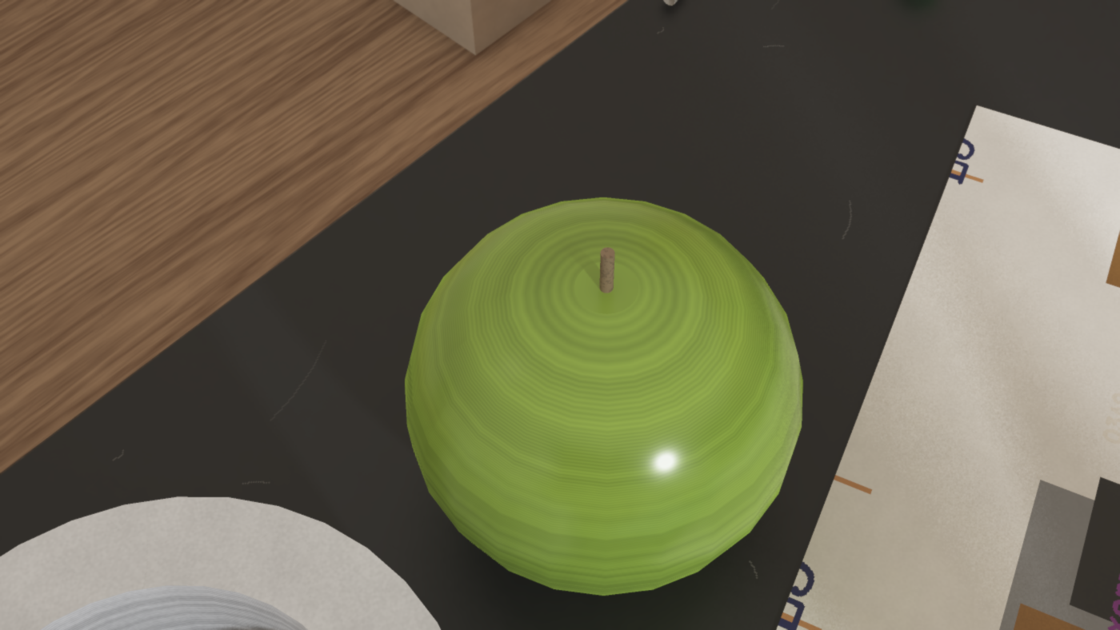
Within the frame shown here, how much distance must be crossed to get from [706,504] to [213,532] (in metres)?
0.090

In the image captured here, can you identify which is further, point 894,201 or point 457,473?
point 894,201

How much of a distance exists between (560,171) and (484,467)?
0.440 feet

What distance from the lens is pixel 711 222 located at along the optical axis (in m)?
0.315

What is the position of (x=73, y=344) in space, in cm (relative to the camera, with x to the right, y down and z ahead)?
(-57.8, 3.5, 139.2)

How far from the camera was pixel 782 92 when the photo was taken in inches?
13.47

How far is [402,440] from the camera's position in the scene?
0.914 feet

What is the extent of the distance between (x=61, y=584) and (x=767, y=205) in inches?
7.78

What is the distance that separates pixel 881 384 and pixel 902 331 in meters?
0.017

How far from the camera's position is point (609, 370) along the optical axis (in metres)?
0.204

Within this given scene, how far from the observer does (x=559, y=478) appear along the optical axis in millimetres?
205

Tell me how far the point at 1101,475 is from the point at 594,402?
0.453 feet

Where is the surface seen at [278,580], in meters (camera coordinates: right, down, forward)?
(-0.050, 0.047, 0.208)

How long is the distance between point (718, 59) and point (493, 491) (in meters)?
0.186

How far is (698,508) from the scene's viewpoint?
21.0 cm

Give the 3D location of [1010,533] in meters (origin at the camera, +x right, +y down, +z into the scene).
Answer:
(0.101, 0.049, 0.262)

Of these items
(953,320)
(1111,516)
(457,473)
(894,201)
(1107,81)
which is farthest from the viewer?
(1107,81)

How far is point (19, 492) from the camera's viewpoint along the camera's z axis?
0.272m

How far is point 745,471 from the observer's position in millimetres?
213

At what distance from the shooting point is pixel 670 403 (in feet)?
0.670

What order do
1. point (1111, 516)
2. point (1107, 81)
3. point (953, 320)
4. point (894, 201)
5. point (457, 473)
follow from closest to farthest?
1. point (457, 473)
2. point (1111, 516)
3. point (953, 320)
4. point (894, 201)
5. point (1107, 81)

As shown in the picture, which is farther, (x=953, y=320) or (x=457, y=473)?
(x=953, y=320)
